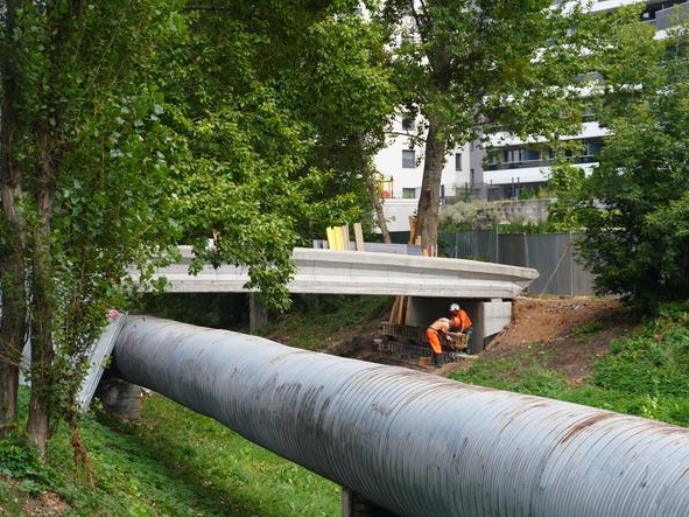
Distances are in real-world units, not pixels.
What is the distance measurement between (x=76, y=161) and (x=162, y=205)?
88 centimetres

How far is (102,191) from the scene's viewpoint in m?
9.00

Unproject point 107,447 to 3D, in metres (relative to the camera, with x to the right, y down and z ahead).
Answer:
(-3.06, 2.44, 12.94)

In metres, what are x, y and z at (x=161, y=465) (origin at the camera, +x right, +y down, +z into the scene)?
(-2.43, 2.74, 13.32)

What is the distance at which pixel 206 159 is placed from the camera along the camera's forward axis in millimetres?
16772

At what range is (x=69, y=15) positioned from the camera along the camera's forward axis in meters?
9.37

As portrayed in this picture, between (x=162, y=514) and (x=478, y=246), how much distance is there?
803 inches

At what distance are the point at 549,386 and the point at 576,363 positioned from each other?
1409 mm

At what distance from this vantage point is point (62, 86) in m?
9.28

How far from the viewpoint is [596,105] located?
3059 centimetres

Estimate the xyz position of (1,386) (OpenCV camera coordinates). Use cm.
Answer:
(-322, 121, 942)

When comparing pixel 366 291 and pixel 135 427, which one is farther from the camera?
pixel 366 291

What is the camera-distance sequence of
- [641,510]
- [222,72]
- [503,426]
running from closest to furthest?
[641,510] < [503,426] < [222,72]

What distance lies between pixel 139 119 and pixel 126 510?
354cm

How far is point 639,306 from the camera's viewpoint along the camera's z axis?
1931 centimetres

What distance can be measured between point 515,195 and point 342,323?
30.6m

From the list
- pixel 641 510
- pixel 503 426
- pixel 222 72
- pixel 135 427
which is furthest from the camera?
pixel 222 72

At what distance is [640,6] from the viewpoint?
31.3 m

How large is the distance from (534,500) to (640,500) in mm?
754

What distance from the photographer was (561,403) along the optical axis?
715 centimetres

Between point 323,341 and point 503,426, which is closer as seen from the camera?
point 503,426

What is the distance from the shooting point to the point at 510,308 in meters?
24.1

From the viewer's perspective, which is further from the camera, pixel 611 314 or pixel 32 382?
pixel 611 314
